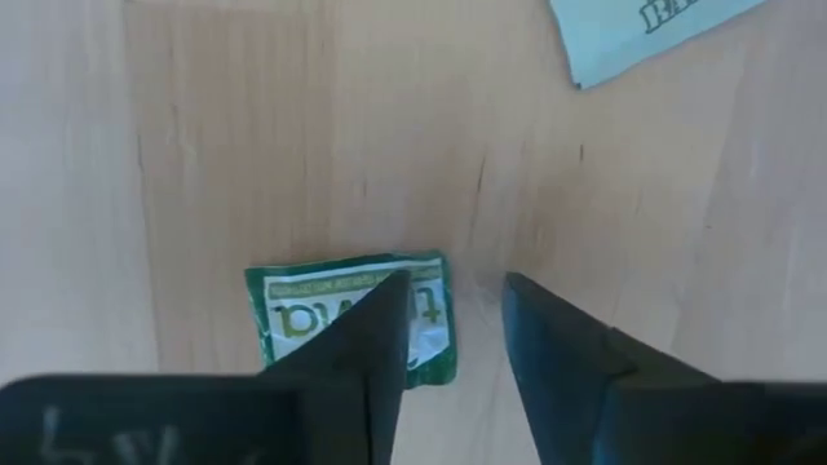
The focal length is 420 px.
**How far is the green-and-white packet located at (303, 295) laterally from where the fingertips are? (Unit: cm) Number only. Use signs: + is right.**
-4

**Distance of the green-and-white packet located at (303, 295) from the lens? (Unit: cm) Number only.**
10

